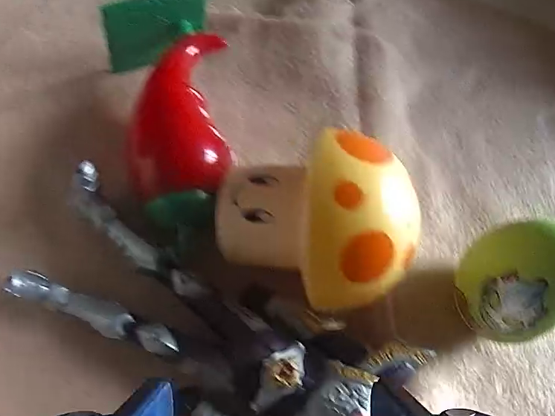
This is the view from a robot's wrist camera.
Determine whether the green card or the green egg is closer to the camera. Reply in plain English. Measured from the camera, the closer of the green card and the green egg is the green egg.
how far away is the mushroom toy at pixel <338, 218> from the green egg at pixel <524, 274>
Roughly is fine. Reply in plain English. Going straight from the green egg at pixel <524, 274> to the mushroom toy at pixel <338, 218> covers 7 cm.
Width of the mushroom toy at pixel <338, 218> please. Roughly is fine. Reply in plain English. Side to side, the width of the mushroom toy at pixel <338, 218> is about 7 cm.
